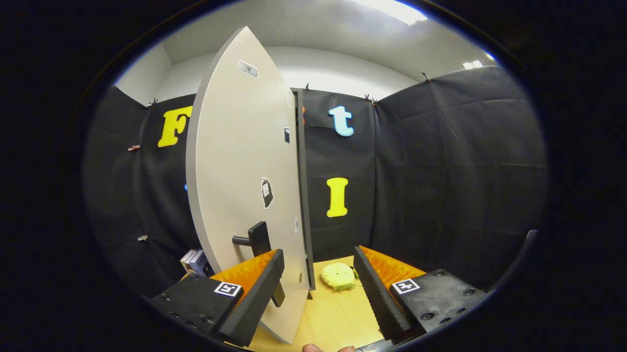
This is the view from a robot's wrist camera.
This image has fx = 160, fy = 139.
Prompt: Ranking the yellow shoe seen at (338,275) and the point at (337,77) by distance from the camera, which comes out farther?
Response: point at (337,77)

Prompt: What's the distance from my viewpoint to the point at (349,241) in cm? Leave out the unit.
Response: 117.3

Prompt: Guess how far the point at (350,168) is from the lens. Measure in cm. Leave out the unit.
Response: 114.3

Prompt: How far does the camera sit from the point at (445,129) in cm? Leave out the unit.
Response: 66.8

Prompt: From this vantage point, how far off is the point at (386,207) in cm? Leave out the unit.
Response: 115.6

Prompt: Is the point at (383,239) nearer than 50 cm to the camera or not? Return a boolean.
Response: False

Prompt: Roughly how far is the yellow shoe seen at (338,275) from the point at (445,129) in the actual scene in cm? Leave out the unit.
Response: 112.3

